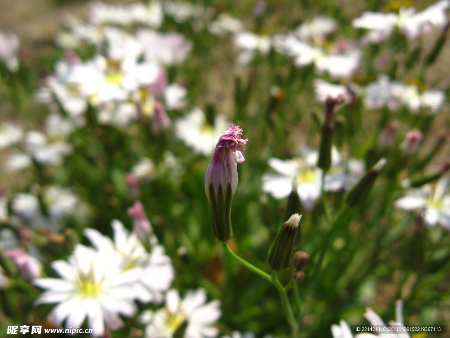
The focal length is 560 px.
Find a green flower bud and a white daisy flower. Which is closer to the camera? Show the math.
Green flower bud: pixel (284, 244), depth ≈ 8.1 cm
White daisy flower: pixel (137, 261), depth ≈ 10.8 cm
Depths: 8.1 < 10.8
Closer: green flower bud
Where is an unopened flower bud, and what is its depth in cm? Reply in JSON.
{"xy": [223, 181], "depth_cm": 7.7}
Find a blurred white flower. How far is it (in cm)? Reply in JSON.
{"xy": [310, 176], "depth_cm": 11.9}
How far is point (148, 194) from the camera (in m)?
0.159
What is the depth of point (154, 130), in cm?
12.0
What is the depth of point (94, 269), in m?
0.102
